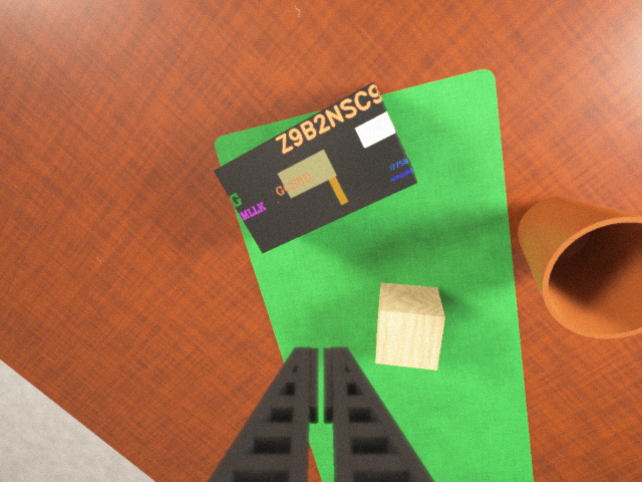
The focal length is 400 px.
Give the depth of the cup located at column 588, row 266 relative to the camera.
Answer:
28.4cm
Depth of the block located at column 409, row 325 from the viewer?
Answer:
29.6cm
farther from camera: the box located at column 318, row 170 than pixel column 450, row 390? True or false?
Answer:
false
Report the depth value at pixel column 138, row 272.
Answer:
37.6cm
